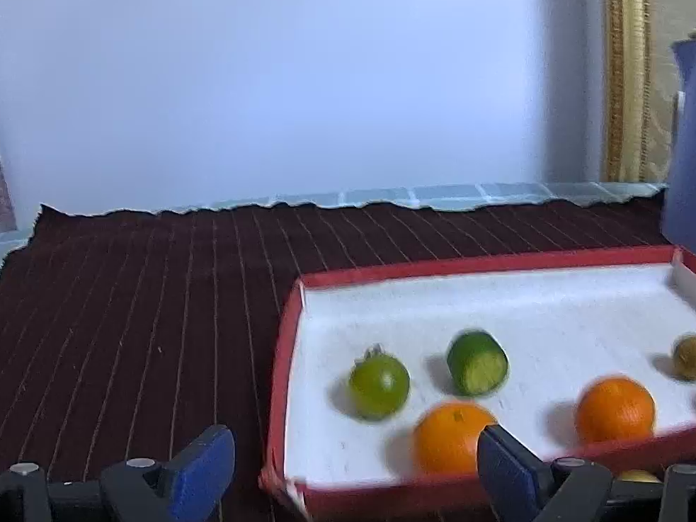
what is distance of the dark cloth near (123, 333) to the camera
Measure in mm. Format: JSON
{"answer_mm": 388}
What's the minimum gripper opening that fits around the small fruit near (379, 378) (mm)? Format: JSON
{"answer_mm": 34}
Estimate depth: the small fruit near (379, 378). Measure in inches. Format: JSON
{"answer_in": 11}
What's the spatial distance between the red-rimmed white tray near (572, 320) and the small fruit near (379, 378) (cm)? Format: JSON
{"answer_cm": 17}
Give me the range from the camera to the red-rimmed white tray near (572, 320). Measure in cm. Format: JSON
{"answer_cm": 36}
